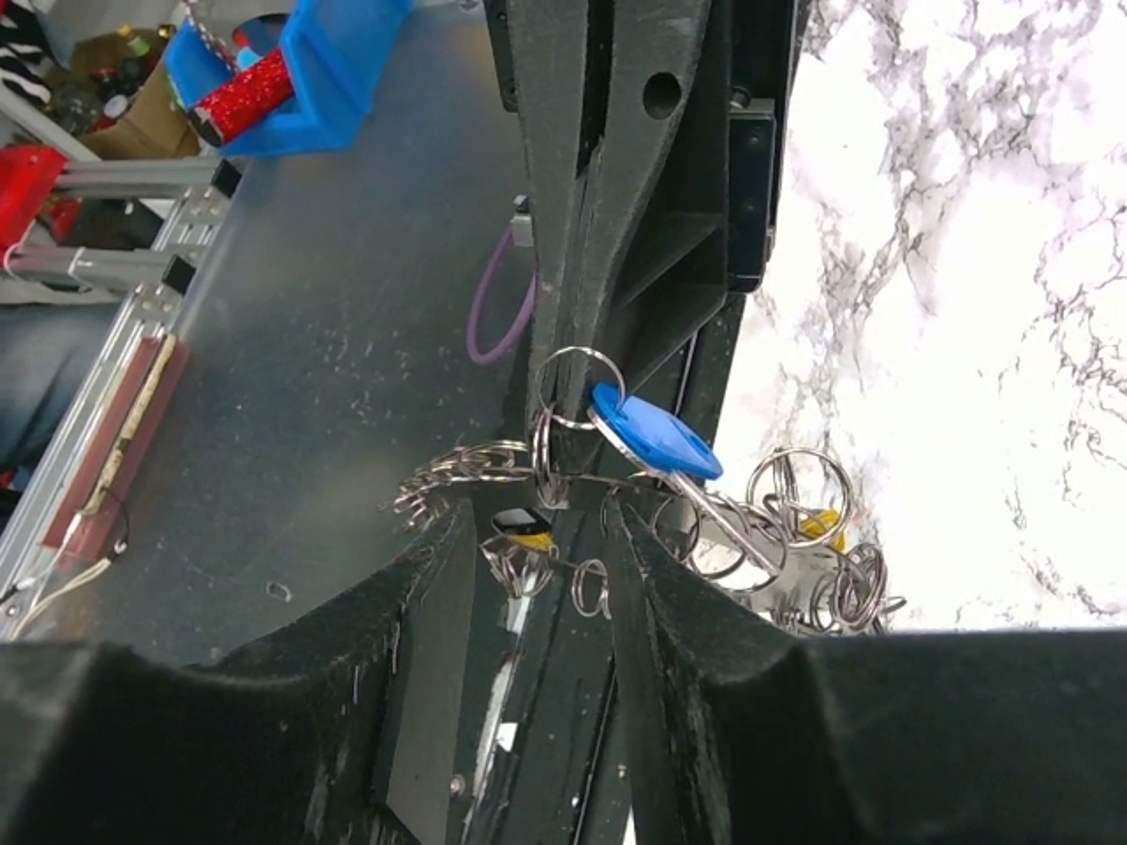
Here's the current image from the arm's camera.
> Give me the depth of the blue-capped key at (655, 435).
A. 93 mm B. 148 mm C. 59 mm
B.
